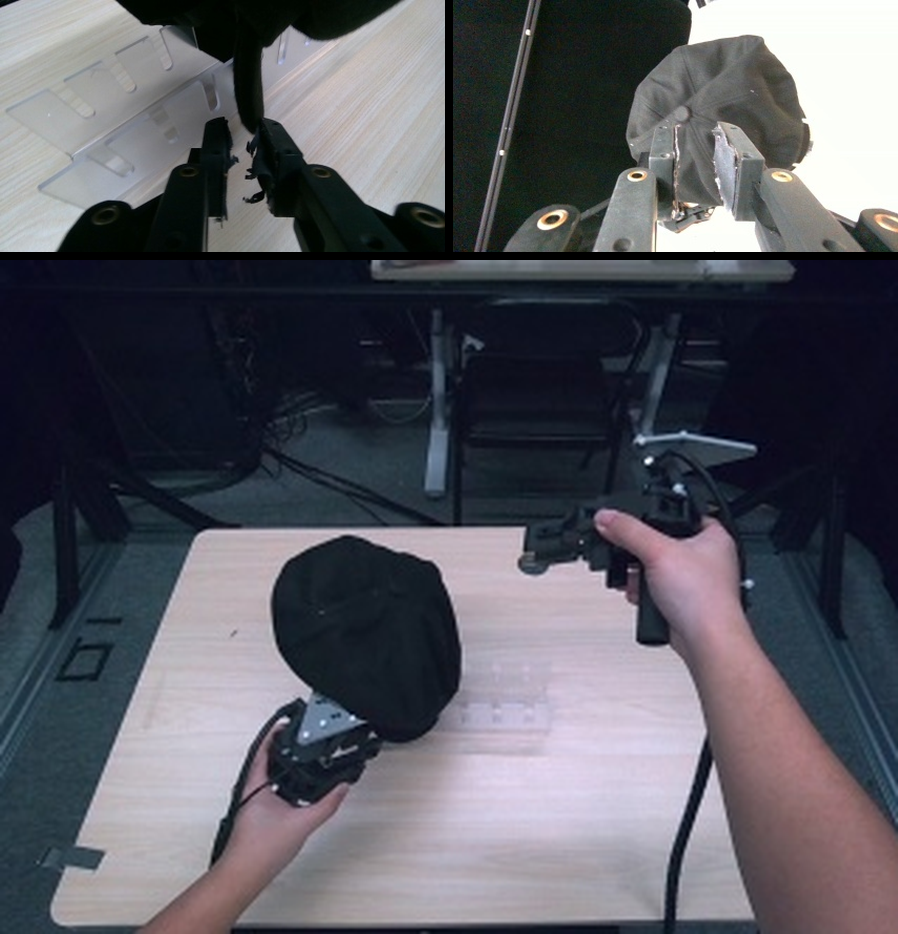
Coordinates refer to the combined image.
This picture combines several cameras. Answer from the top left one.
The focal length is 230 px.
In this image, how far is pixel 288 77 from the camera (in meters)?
0.240

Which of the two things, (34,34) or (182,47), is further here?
(34,34)

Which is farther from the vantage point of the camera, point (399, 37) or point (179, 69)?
point (399, 37)

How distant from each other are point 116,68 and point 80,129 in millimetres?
59

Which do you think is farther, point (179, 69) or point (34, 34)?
point (34, 34)

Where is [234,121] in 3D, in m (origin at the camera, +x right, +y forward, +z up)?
(0.011, 0.212, 0.005)

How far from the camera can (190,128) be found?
0.564ft

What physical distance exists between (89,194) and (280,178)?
0.112m

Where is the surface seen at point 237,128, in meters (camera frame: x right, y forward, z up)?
(0.014, 0.208, -0.002)

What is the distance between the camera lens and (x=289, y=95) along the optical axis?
8.98 inches

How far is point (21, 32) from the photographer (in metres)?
0.304

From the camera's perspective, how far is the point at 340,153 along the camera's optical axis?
0.193m

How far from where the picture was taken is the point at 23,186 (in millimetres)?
191

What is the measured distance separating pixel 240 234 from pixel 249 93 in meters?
0.106

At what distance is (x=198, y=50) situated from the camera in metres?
0.223

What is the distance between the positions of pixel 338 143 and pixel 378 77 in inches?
3.76

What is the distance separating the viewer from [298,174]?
0.076 metres

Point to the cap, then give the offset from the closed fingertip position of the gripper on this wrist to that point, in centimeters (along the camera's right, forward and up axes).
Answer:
[250,79], offset (0.4, -0.1, 3.1)
